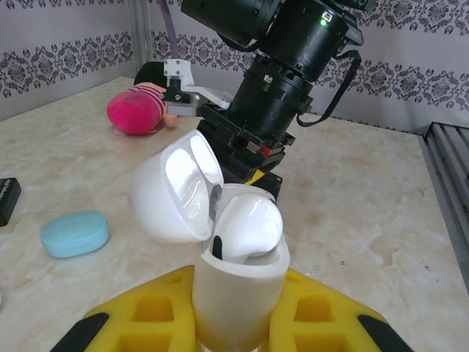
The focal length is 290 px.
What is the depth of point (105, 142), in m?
0.46
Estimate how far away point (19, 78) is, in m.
0.52
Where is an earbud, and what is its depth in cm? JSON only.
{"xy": [248, 230], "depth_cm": 6.3}
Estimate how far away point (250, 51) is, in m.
0.24
